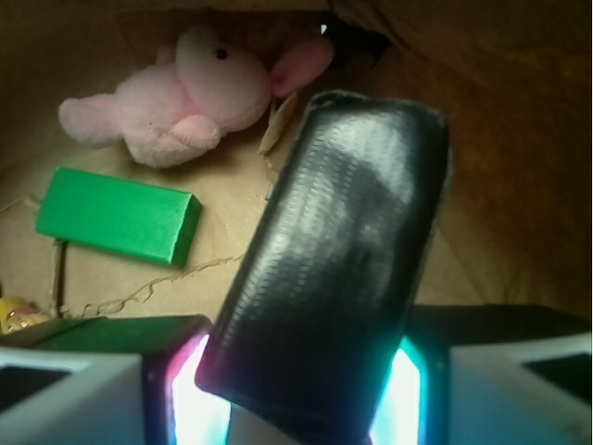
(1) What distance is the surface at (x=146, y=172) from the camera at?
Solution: about 0.139 m
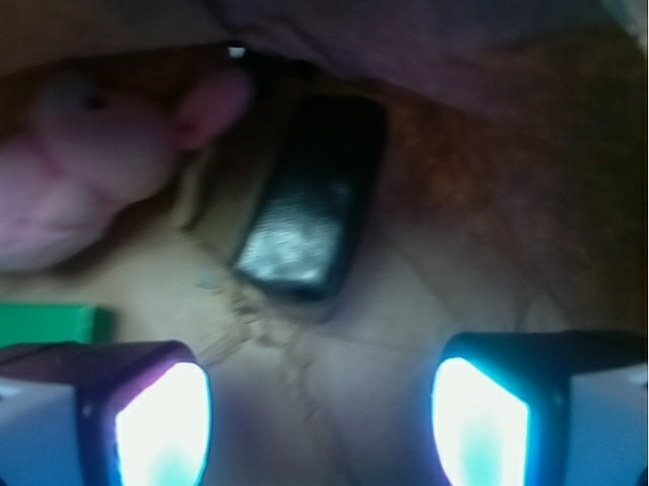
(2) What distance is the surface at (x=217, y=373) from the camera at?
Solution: about 0.100 m
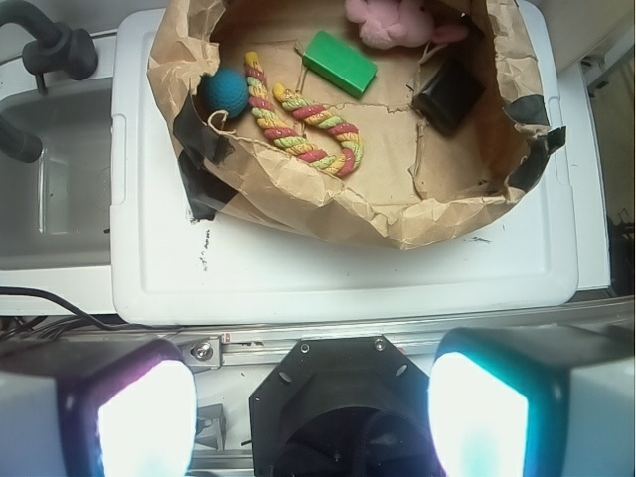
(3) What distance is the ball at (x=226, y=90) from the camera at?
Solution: about 0.266 m
